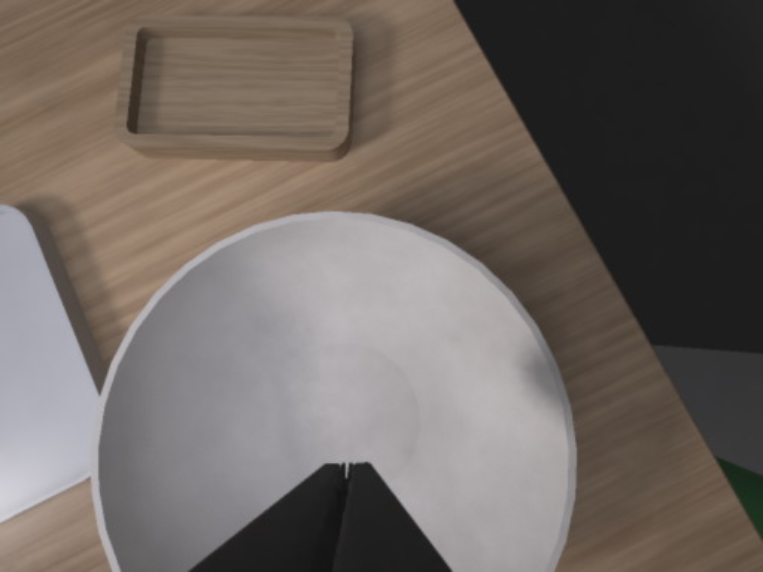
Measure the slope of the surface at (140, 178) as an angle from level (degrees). 0°
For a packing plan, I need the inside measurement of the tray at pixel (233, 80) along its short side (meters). 0.061 m
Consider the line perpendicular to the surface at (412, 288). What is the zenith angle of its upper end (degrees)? 43°
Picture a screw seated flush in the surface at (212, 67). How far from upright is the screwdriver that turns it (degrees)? 0°
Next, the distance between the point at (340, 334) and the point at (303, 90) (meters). 0.135 m
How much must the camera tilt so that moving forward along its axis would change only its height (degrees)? 6°
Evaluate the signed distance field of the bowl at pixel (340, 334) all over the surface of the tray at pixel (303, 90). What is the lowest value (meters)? 0.053 m
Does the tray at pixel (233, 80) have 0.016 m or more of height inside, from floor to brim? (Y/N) N
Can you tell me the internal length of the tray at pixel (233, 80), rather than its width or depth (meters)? 0.112 m
